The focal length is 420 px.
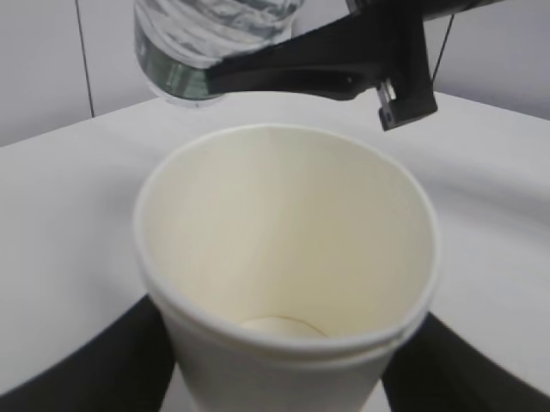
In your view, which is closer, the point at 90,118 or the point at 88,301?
the point at 88,301

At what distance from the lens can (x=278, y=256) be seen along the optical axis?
145 mm

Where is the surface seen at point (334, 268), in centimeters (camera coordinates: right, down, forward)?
(2.0, 2.5, 13.9)

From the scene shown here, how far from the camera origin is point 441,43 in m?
0.60

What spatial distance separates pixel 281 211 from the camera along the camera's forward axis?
5.34 inches

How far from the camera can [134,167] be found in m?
0.35

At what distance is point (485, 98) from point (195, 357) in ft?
2.06

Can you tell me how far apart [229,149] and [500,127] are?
49.7 centimetres

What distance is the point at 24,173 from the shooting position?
32.6 cm

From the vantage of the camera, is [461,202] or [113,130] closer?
[461,202]

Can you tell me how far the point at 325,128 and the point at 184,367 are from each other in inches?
15.29

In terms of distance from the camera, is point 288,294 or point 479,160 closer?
point 288,294

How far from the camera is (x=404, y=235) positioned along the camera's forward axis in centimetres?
11.2

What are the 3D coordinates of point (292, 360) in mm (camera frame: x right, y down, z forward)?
(3, 28, 71)

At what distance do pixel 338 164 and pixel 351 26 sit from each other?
0.08 meters

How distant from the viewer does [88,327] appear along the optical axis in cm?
20.9

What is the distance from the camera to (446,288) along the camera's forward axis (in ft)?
0.84
